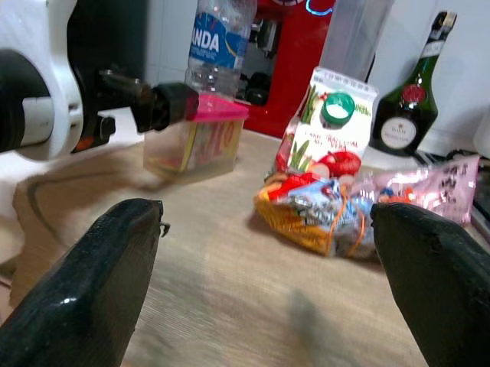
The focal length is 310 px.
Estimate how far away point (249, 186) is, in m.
0.29
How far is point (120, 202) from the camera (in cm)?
8.8
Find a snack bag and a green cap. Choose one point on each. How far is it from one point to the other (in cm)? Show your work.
Snack bag: pixel (325, 141), depth ≈ 28.5 cm
Green cap: pixel (342, 99), depth ≈ 27.8 cm
Gap across the image ≈ 3.9 cm
Depth gap = 28.5 − 27.8 = 0.7 cm
Distance = √(gap across the image² + depth gap²) = √(3.9² + 0.7²) = 4.0 cm
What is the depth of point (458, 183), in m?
0.18
